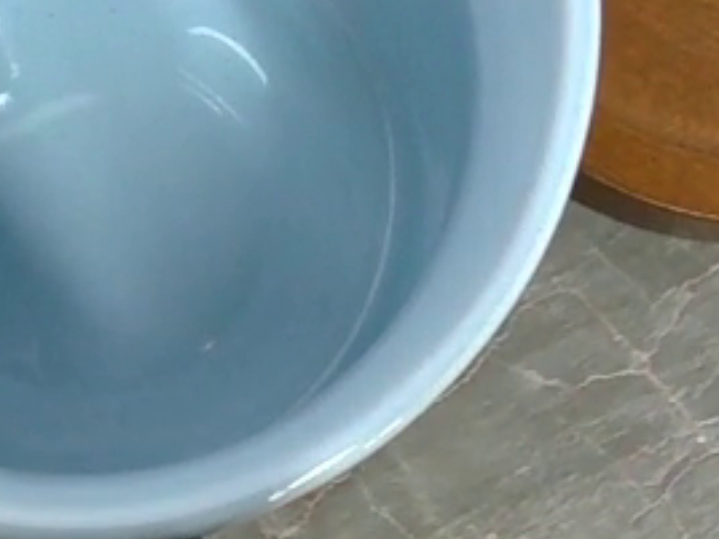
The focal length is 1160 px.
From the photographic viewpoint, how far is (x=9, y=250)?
5.37 inches

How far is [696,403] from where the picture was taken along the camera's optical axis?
0.647 feet

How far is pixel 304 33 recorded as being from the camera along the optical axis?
139 millimetres

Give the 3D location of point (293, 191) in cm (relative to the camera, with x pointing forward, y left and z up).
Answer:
(14.0, 0.8, 0.9)

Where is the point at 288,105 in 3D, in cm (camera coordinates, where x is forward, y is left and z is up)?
(14.0, 0.9, 1.9)

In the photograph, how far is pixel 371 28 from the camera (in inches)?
5.30

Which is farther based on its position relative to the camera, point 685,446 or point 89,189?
point 685,446

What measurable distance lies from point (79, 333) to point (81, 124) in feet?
0.083

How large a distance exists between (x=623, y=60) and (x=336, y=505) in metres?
0.083

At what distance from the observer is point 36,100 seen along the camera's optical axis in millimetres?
137

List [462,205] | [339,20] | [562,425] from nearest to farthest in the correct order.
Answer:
[462,205], [339,20], [562,425]

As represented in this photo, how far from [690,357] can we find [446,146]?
92mm

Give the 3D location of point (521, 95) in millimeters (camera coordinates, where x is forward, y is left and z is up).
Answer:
(110, -13, 15)

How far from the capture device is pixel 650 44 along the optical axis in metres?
0.199

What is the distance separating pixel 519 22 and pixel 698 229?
0.096 meters

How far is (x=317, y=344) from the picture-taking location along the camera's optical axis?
13.4 centimetres

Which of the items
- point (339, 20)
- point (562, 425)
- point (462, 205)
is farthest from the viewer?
point (562, 425)

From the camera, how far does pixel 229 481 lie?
9.2 cm

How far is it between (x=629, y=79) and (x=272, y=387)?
0.092 m

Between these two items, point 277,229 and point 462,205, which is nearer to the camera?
point 462,205

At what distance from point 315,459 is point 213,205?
0.054 m

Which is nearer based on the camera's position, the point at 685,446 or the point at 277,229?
the point at 277,229

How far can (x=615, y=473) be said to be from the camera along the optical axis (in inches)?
7.59
